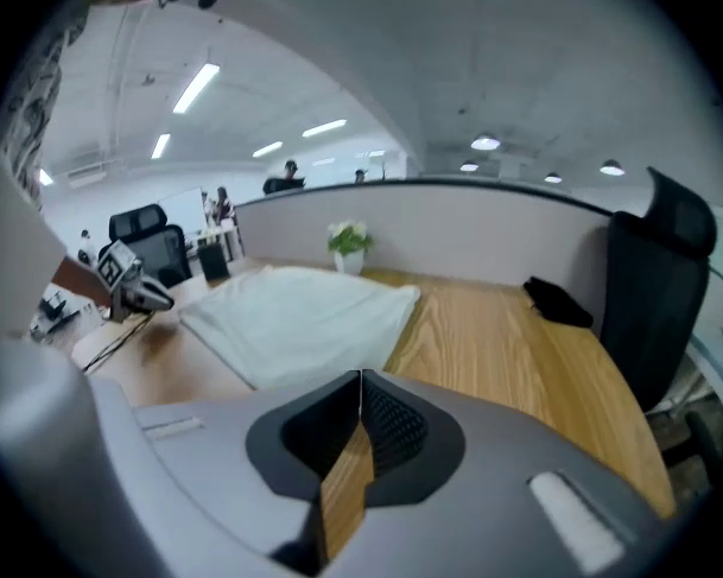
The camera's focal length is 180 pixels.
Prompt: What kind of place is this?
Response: It looks like an open-plan office with desks, chairs and ceiling lights.

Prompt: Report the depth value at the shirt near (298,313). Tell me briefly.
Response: Approximately 319 mm.

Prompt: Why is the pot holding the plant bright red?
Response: The pot isn't red; it's white.

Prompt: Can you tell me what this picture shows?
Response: A gripper is held over a wood-grain desk with a pale cloth, a small potted plant and a black item on it, with another gripper device at the left and office chairs and people in the background.

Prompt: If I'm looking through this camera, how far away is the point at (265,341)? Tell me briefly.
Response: About 258 mm.

